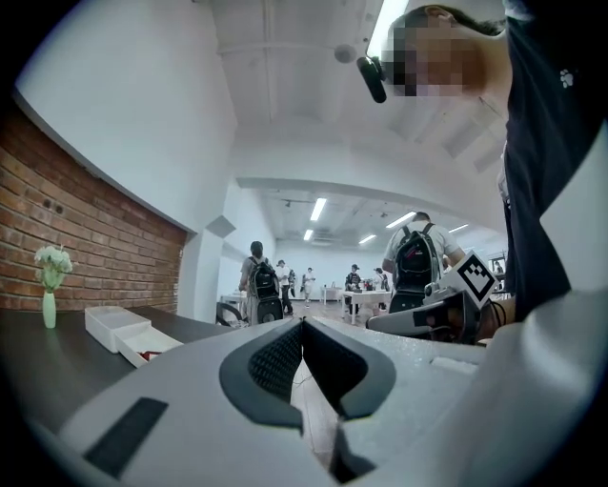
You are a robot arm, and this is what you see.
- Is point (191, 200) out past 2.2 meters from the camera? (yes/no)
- No.
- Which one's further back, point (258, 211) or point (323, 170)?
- Point (258, 211).
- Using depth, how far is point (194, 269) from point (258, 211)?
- 2.45 meters.
